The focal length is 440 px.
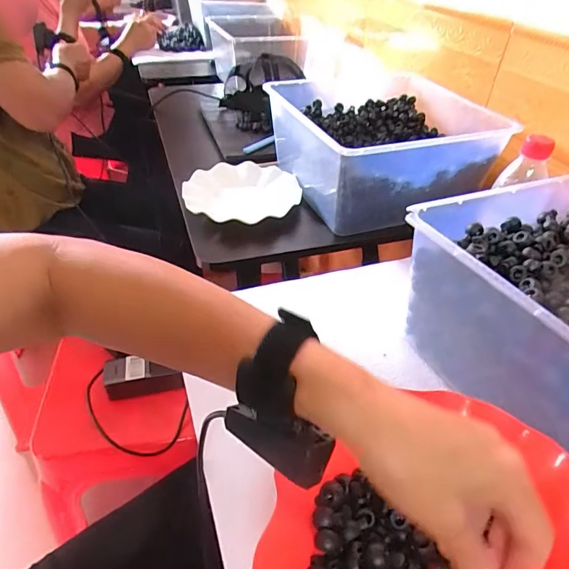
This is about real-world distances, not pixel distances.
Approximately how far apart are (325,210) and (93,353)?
45.8 centimetres

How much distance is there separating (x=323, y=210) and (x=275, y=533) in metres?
0.50

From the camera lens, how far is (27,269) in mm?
264

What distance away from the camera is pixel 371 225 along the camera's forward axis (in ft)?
2.15

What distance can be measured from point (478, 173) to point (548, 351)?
0.40 metres

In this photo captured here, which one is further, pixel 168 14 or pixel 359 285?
pixel 168 14

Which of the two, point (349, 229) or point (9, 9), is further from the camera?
point (9, 9)

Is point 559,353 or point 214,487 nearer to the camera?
point 559,353

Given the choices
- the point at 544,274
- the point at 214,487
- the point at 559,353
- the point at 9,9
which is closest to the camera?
the point at 559,353

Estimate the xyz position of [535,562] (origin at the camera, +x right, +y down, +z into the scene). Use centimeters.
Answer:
(13.1, 14.5, 23.0)

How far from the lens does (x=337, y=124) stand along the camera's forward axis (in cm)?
77.0

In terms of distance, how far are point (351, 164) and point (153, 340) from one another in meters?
0.37

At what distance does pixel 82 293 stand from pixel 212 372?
0.305 feet

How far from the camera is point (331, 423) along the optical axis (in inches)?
9.05

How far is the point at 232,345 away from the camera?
10.42 inches

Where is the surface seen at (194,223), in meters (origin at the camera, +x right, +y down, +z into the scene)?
(-0.132, -0.090, 0.636)

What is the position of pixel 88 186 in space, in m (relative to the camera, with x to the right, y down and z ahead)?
(-0.466, -0.233, 1.032)

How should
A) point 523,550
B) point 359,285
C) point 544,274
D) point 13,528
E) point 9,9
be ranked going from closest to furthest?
1. point 523,550
2. point 544,274
3. point 359,285
4. point 9,9
5. point 13,528

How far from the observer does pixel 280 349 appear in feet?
0.81

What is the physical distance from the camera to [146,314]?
267mm

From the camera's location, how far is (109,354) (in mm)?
746

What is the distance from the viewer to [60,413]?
690 millimetres

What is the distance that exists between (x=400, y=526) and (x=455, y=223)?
0.28m
